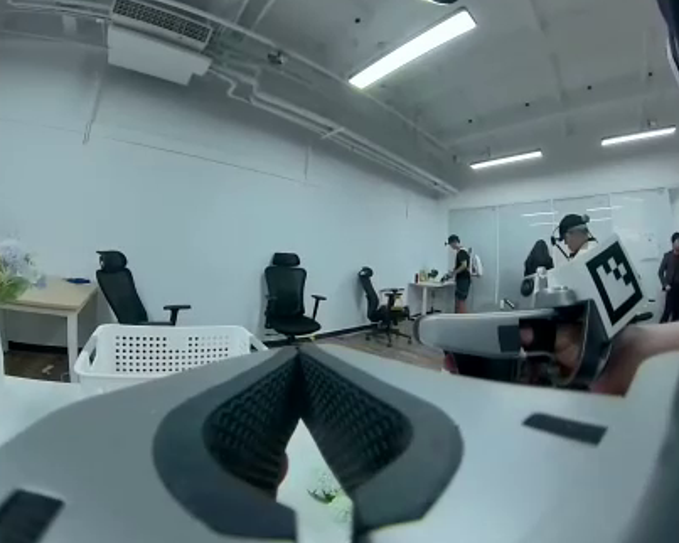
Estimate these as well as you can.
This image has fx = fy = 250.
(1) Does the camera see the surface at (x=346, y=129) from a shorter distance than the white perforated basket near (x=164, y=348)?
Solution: no
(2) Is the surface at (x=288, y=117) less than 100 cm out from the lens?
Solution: no
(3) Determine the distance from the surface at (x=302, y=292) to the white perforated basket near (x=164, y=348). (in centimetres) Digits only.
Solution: 258.4
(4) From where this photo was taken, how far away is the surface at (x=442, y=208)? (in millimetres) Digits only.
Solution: 5895
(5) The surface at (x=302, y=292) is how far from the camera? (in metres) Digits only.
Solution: 3.129
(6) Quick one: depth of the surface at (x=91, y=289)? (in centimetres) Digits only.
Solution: 146.4
